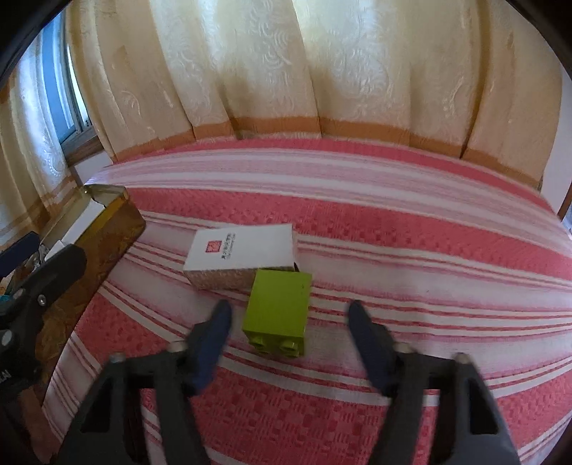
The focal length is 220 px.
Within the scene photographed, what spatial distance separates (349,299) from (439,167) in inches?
10.49

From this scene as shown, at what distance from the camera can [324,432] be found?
84mm

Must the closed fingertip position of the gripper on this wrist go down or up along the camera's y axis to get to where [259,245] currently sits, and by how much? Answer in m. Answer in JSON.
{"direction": "up", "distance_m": 0.037}

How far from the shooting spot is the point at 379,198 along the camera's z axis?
21.0 centimetres

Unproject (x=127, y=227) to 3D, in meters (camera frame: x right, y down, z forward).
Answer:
(-0.171, -0.020, 0.187)

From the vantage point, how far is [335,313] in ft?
0.438

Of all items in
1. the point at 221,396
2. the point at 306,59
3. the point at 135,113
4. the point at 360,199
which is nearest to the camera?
the point at 221,396

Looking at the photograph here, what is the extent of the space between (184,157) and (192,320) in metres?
0.318

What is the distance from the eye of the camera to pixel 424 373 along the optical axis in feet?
0.173

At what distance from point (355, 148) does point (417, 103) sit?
134 millimetres

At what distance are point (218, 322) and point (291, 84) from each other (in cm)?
33.0

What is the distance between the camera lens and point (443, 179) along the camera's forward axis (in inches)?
9.16

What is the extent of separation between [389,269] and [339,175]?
13.9cm

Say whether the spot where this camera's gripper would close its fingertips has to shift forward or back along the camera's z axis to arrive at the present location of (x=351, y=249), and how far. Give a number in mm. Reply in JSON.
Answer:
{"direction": "forward", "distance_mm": 39}

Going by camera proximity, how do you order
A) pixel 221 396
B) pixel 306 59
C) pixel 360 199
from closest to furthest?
pixel 221 396
pixel 360 199
pixel 306 59

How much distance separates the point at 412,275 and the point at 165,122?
488 mm

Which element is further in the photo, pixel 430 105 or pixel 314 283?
pixel 430 105

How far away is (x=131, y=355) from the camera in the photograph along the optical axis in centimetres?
11.6

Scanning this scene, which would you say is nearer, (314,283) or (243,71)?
(314,283)

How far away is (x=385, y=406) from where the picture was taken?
0.089 meters

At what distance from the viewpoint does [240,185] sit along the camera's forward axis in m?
0.249

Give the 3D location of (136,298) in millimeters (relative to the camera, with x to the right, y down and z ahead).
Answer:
(-130, 45, 151)

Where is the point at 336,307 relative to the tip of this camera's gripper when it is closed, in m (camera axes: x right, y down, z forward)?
(0.030, 0.003, 0.007)

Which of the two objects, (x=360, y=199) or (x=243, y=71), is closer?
(x=360, y=199)

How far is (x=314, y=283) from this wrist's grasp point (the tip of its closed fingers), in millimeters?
29

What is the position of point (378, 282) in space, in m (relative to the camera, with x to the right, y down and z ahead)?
(0.064, 0.025, 0.146)

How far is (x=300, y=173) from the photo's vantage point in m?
0.255
